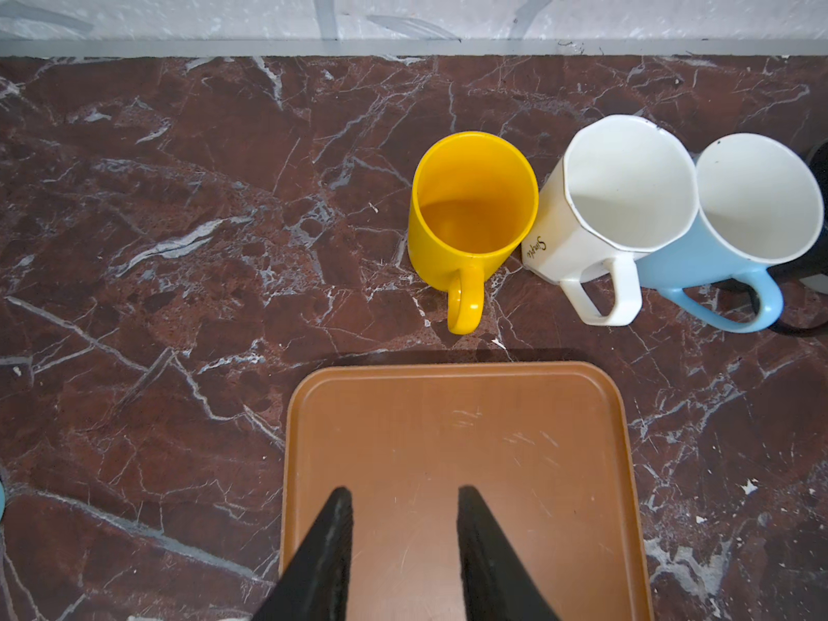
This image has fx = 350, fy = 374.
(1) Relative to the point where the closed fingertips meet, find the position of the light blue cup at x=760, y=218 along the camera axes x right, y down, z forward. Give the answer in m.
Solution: (0.248, -0.110, 0.147)
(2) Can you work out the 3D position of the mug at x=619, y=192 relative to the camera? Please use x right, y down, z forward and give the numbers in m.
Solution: (0.157, -0.080, 0.254)
